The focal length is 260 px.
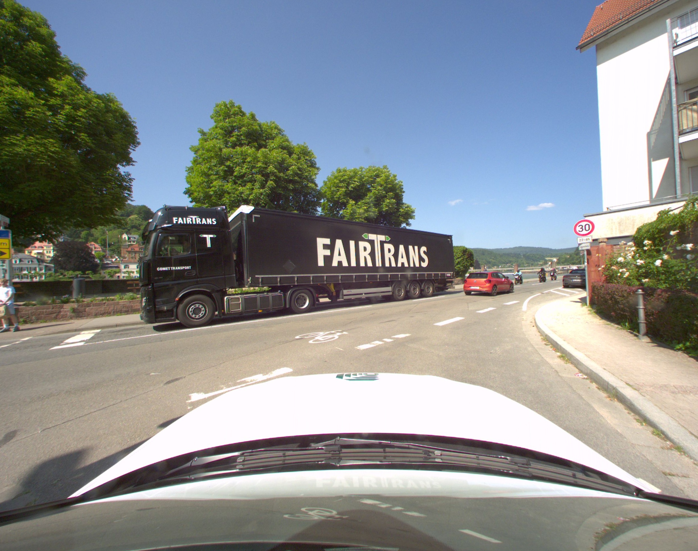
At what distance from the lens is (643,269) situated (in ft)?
20.1

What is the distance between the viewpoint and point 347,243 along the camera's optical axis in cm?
1206

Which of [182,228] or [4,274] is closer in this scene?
[182,228]

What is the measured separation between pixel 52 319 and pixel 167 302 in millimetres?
7042

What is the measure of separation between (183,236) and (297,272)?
397cm

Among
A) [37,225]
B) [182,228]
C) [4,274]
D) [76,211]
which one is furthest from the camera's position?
[37,225]

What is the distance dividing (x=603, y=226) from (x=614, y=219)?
0.56 m

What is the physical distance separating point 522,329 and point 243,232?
933cm

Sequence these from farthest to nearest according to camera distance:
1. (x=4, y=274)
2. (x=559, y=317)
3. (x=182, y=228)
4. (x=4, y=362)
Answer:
(x=4, y=274) → (x=182, y=228) → (x=559, y=317) → (x=4, y=362)

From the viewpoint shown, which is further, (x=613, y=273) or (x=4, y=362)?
(x=613, y=273)

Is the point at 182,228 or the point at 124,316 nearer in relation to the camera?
the point at 182,228

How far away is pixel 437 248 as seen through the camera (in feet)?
54.5

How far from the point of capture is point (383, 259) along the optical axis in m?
13.6

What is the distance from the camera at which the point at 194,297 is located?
27.1 ft

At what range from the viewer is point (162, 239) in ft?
25.7

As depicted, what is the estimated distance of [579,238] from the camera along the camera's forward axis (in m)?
9.28

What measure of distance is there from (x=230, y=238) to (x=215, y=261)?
3.03 ft

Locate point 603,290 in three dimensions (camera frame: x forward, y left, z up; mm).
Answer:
(6480, -6191, -401)

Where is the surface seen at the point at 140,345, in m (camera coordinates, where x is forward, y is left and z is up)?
(6.02, 4.92, -1.63)

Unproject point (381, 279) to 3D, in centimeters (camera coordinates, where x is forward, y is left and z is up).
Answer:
(1334, -144, -29)

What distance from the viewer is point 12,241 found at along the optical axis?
982 cm

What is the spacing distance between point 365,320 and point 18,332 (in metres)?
11.6

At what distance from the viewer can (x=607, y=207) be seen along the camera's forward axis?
11.4m
